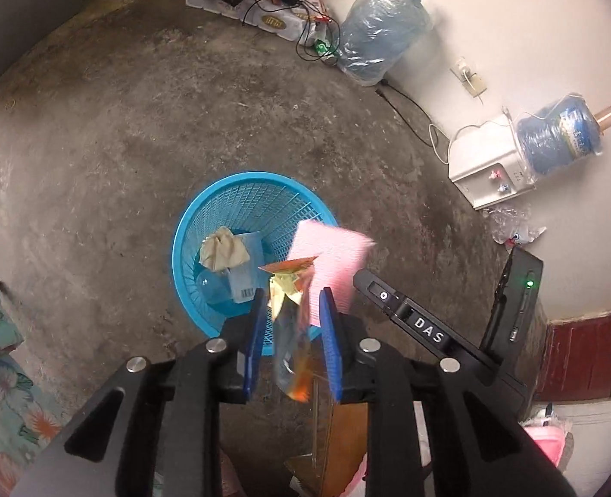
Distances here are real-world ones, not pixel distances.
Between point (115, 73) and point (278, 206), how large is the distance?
59.5cm

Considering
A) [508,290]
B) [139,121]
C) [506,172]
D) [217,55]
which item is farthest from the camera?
[506,172]

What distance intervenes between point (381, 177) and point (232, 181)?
589mm

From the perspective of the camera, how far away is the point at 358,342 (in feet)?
0.293

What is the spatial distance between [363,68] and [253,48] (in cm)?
41.6

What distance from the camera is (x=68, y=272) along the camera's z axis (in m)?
0.370

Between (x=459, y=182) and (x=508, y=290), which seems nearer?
(x=508, y=290)

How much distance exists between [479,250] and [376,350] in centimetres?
127.0

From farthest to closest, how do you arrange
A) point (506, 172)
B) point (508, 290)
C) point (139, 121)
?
point (506, 172) → point (139, 121) → point (508, 290)

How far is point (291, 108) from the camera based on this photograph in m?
0.683

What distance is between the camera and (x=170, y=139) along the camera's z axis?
512 millimetres

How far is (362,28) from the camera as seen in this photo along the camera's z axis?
66.6 centimetres

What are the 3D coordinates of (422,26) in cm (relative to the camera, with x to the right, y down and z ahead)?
(41.4, -74.5, 59.9)

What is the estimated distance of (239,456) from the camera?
0.464m

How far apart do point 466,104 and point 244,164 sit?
103.5 centimetres

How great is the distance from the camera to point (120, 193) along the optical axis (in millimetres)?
445

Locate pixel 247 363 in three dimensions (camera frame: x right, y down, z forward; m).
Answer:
(-0.018, 0.037, 0.078)

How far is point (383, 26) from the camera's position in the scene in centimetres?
62.6

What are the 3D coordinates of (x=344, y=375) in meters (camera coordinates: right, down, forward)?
(0.012, 0.039, 0.075)

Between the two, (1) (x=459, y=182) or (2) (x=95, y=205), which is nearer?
(2) (x=95, y=205)

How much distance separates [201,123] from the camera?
0.552 m

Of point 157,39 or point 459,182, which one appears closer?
point 157,39

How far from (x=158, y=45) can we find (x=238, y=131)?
404mm
